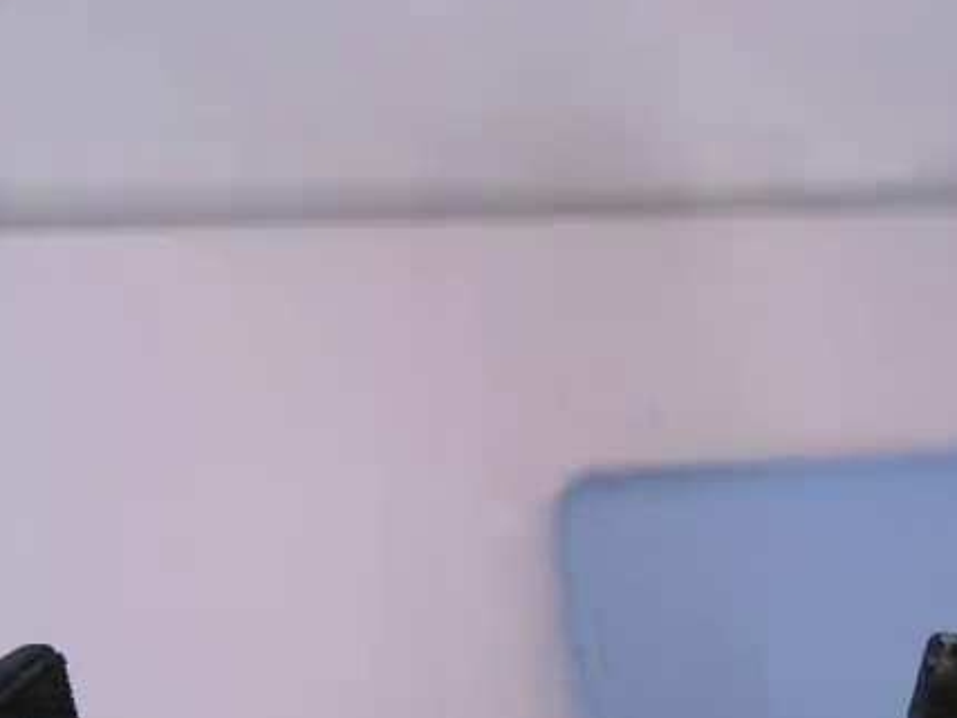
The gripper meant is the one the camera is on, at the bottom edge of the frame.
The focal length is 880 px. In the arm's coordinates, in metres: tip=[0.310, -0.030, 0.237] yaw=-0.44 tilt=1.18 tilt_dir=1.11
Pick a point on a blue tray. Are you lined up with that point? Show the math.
Blue tray: pixel (774, 604)
Going straight down, the gripper lands: below the image
Gap right in the image ≈ 0.144 m
Gap up in the image ≈ 0.146 m
Image right, in the arm's axes = (cos(yaw), sin(yaw)) = (cos(-0.44), sin(-0.44)) = (0.905, -0.426)
Image up, in the arm's axes = (-sin(yaw), cos(yaw)) = (0.426, 0.905)
Move = gap right × image right + gap up × image up = 0.144 × (0.905, -0.426) + 0.146 × (0.426, 0.905) = (0.193, 0.071) m
Target = tip + move = (0.310, -0.030) + (0.193, 0.071) = (0.503, 0.041) m
Distance to move = √(0.193² + 0.071²) = 0.206 m
Lined up (within 0.02 m)? 0.206 ≥ 0.02, so no
